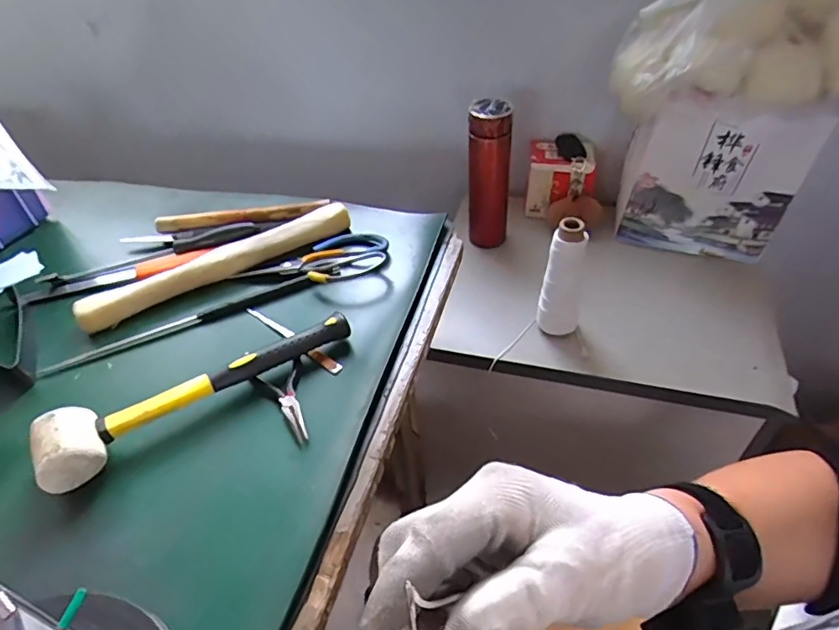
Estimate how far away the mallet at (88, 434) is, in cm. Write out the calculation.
Edge pixels: (34, 469), (343, 313)
Actual span across the view ≈ 32.1 cm
Span in the image = √((343 - 34)² + (469 - 313)²) = 346 px
Focal length ≈ 530 px
Distance from the camera = focal length × actual span / span in the image = 530 × 32.1 / 346 = 49.2 cm
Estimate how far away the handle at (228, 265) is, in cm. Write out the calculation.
Edge pixels: (76, 321), (349, 216)
Actual span across the view ≈ 34.9 cm
Span in the image = √((349 - 76)² + (321 - 216)²) = 292 px
Distance from the camera = focal length × actual span / span in the image = 530 × 34.9 / 292 = 63.3 cm
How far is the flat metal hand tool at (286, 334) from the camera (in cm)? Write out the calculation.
Edge pixels: (248, 308), (340, 372)
Actual span across the view ≈ 11.7 cm
Span in the image = √((340 - 248)² + (372 - 308)²) = 112 px
Distance from the camera = focal length × actual span / span in the image = 530 × 11.7 / 112 = 55.4 cm
